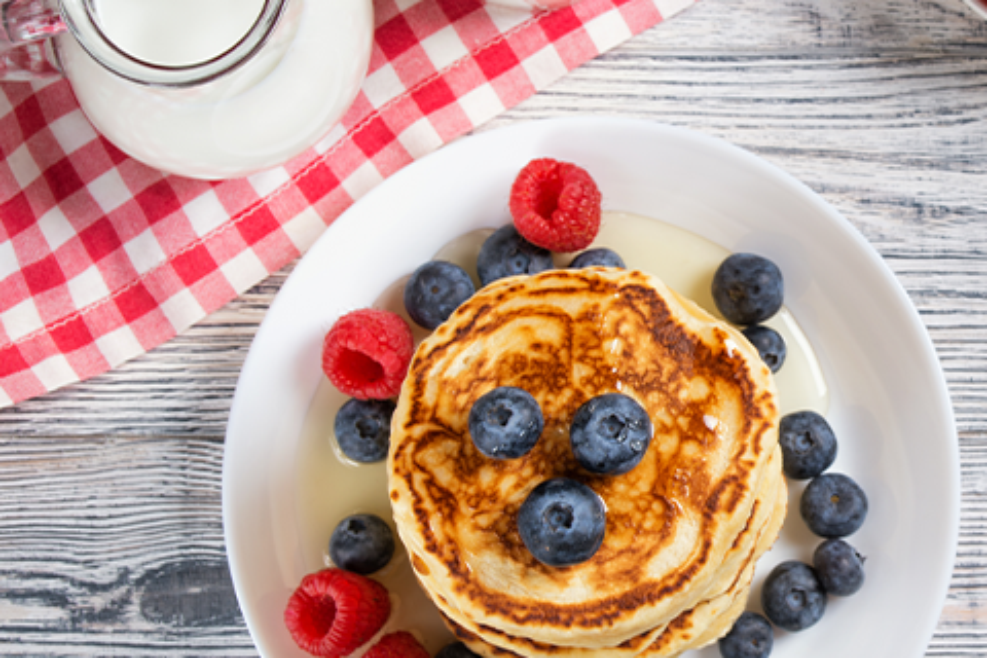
Quick one: depth of the blueberry at <562, 523> (centimeters)? No need to be exact.
roughly 22 centimeters
Quick one: depth of point <916, 399> (centimeters)? No need to be exact.
roughly 26 centimeters
Quick one: depth of the pancake at <640, 502> (centimeters)? No need to be exact.
roughly 24 centimeters
Quick one: depth of the raspberry at <556, 206> (centimeters)? No need to be exact.
roughly 27 centimeters
Quick one: depth of point <196, 550> (centimeters)? No need to be exact.
roughly 29 centimeters
Quick one: depth of point <872, 23> (centimeters)? No need to be exact.
roughly 30 centimeters
If I'm looking through this camera, how far away is point <416, 138> (centimeters)? No need to be exact.
roughly 29 centimeters
